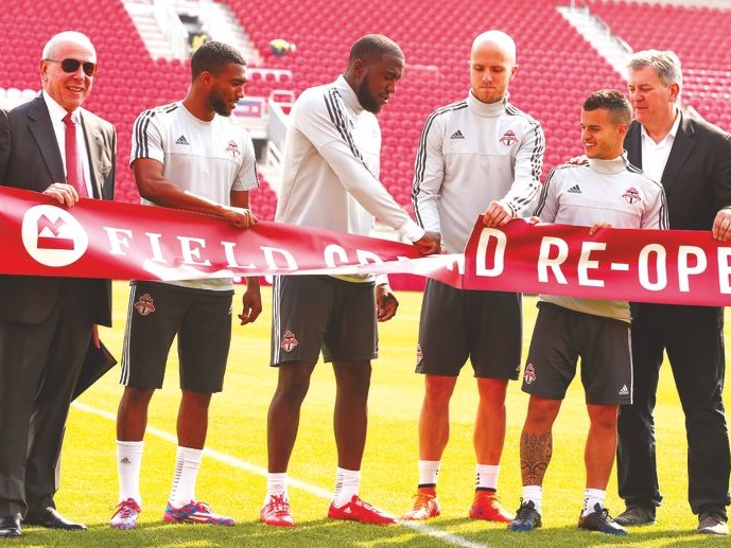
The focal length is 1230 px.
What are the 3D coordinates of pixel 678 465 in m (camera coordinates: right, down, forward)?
(1.95, 1.20, 7.68)

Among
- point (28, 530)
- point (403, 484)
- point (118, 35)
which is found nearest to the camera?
point (28, 530)

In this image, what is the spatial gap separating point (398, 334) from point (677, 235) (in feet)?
33.8

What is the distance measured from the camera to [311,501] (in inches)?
241

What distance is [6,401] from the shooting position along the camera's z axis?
5.08m

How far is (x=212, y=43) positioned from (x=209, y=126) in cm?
38

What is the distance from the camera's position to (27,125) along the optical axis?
16.7 ft

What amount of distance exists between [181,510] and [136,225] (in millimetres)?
1288

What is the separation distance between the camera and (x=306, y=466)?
7178 millimetres

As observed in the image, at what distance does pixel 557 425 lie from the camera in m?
9.22

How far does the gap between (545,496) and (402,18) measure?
2962cm

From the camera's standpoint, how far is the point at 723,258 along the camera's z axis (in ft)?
19.0

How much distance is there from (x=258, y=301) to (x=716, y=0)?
37.6m

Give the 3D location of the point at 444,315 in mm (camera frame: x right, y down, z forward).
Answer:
(373, 197, 5845)

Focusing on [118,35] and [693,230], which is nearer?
[693,230]

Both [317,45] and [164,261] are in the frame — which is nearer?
[164,261]

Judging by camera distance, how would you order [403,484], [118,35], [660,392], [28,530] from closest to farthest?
[28,530] → [403,484] → [660,392] → [118,35]

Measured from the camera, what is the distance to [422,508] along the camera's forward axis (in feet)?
19.0

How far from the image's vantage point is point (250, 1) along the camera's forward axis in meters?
33.8

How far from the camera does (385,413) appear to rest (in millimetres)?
9578

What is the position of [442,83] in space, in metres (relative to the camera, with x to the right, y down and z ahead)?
(1.97, -4.87, 31.35)

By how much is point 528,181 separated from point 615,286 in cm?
63

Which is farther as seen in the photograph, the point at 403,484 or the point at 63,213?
the point at 403,484
